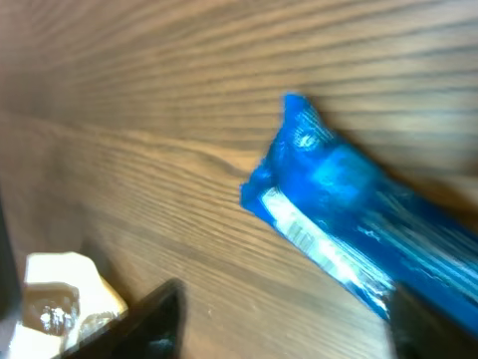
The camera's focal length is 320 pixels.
remaining TCP advance to the blue snack packet: 2.9 cm
left-right and up-down from the tool axis to the blue snack packet: 3.6 cm right; 0.1 cm up
